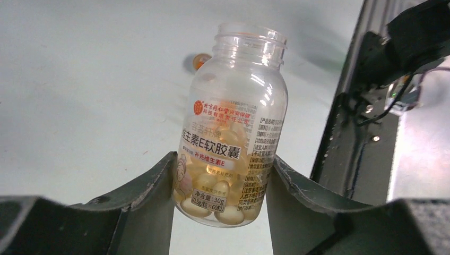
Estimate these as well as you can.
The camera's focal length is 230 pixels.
[INFO] object length the bottle @ (236, 106): 0.091m.
[INFO] the bottle @ (236, 106) est. width: 0.046m.
